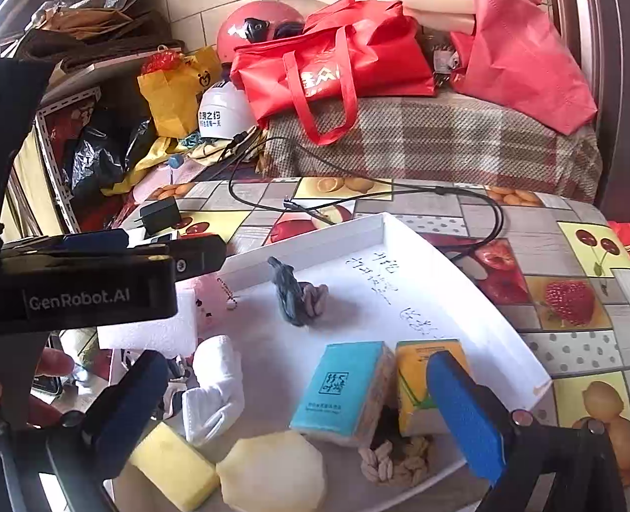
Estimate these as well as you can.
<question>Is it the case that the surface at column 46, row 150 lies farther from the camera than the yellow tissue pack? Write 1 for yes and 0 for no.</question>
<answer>1</answer>
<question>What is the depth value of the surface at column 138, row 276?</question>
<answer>3.5 inches</answer>
